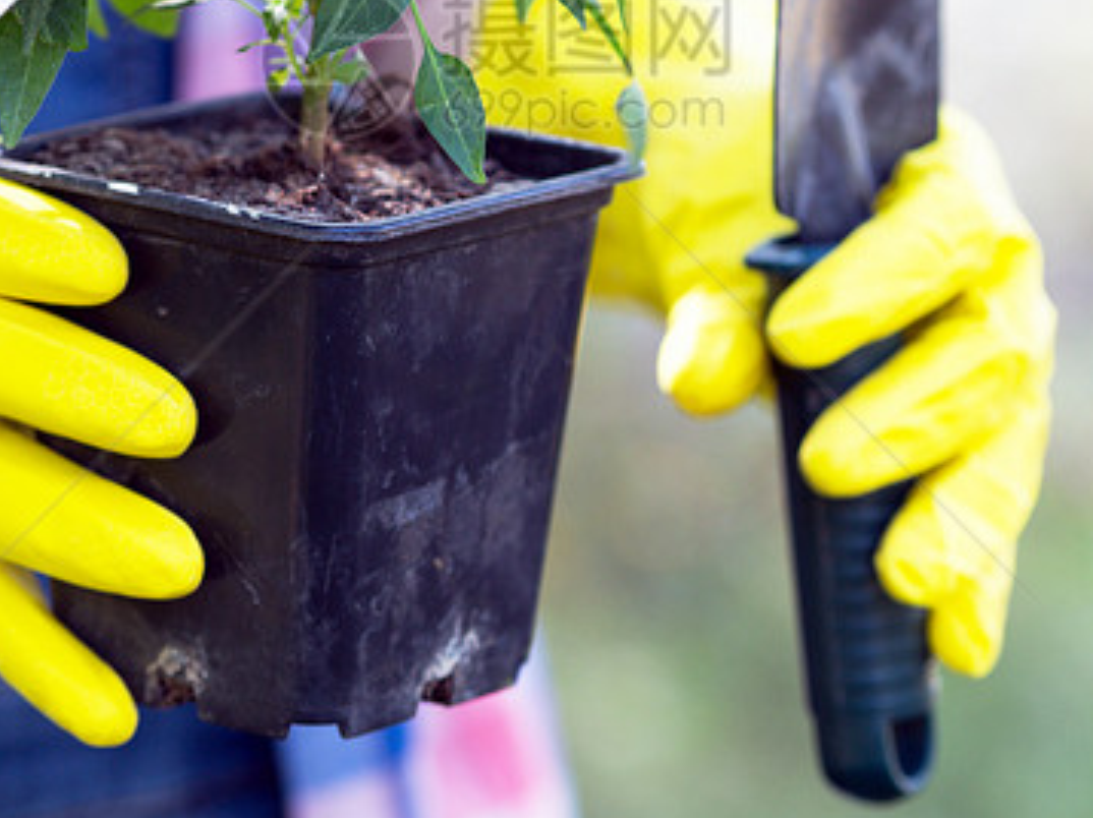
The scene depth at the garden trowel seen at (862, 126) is 0.638 m.
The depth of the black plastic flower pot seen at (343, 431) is 0.530 m.
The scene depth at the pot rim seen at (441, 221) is 0.514 m.
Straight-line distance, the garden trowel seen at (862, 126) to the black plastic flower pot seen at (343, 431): 0.172 m.
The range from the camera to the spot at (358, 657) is 0.546 m.
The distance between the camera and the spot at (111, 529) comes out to 0.558 m.
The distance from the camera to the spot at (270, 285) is 0.524 m.
